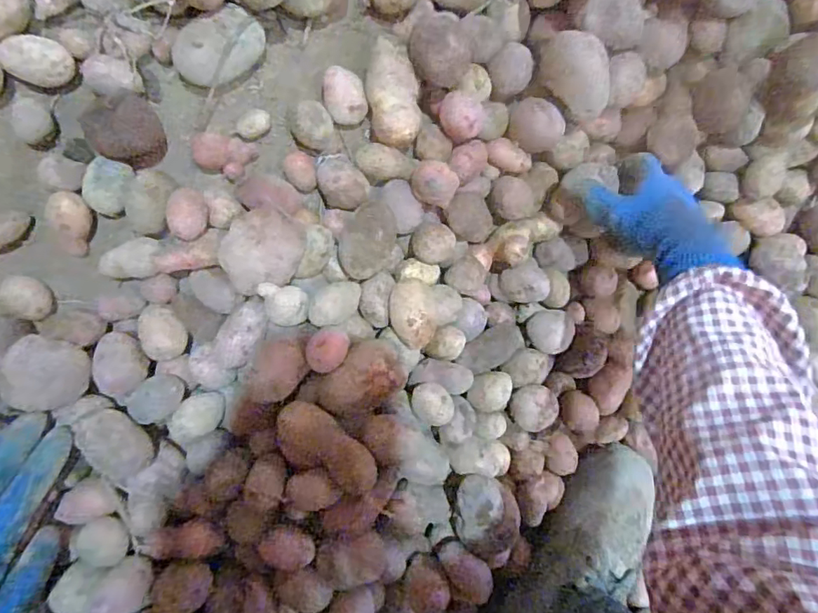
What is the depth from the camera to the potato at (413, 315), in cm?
45.2
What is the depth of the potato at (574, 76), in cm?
44.7
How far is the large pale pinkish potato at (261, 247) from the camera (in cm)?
42.6
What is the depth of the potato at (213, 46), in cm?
43.2
